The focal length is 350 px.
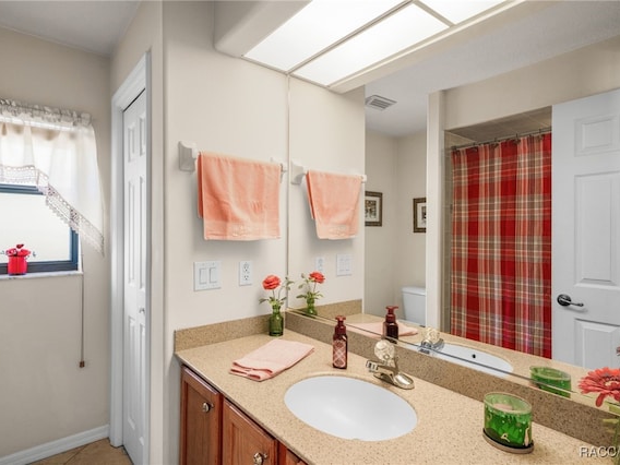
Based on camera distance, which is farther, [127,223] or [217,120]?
[127,223]

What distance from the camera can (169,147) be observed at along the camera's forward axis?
1456 mm

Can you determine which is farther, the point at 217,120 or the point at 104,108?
the point at 104,108

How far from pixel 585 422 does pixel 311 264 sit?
3.95ft

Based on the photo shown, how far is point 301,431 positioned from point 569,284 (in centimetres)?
78

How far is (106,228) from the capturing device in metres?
2.25

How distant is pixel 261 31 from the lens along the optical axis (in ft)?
4.58

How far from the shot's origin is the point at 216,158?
1497 millimetres

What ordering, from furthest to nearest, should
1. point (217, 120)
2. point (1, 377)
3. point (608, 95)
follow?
point (1, 377), point (217, 120), point (608, 95)

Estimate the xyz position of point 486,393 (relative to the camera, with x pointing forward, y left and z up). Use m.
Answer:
(1.03, -0.52, -0.48)

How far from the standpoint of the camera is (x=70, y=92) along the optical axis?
83.9 inches

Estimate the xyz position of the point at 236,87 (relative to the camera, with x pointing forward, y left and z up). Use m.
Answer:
(1.64, 0.35, 0.68)

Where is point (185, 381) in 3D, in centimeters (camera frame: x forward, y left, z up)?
(145, 52, -62)

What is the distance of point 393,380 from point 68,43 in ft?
8.46

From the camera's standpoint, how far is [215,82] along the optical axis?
5.16 ft

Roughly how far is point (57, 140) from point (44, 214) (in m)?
0.47

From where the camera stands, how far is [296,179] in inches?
70.8

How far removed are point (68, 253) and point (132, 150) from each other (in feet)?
2.70

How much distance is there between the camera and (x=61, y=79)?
211 centimetres

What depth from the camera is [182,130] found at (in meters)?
1.48

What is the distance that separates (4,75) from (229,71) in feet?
4.48

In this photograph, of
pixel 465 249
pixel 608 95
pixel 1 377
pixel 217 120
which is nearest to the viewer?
pixel 608 95

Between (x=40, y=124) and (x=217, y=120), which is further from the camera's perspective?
(x=40, y=124)
